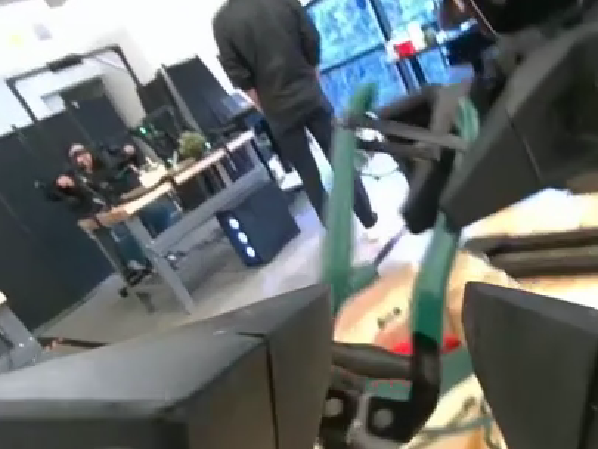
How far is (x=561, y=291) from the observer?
1.587 ft

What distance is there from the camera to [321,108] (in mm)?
2498

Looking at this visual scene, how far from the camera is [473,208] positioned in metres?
0.145

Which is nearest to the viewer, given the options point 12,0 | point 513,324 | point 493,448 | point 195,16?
point 513,324

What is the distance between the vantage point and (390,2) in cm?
446.1

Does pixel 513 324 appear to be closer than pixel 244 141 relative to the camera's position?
Yes

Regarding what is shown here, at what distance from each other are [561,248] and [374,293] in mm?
271

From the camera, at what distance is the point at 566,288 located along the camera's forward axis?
0.482 metres

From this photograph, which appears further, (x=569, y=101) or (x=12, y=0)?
(x=12, y=0)

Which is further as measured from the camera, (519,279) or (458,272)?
(519,279)

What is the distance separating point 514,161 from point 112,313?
4284mm

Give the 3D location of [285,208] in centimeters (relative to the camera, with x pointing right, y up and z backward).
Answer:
(-9.2, 11.8, -370.4)

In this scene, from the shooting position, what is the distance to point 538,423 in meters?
0.066

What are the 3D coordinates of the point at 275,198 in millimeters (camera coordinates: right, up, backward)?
(-168, 195, -3663)

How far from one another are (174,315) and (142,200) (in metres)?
0.820

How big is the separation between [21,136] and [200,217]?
6.218ft

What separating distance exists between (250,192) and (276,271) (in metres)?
0.627

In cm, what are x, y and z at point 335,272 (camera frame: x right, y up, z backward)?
(1.2, -1.5, -15.1)

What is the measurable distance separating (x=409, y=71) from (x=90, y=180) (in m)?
2.725

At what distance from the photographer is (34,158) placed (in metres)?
4.296

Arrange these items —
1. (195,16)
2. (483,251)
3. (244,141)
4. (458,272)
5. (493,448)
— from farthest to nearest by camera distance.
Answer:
(195,16) → (244,141) → (483,251) → (458,272) → (493,448)

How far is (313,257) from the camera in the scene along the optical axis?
320.9 centimetres

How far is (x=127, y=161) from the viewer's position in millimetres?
3599
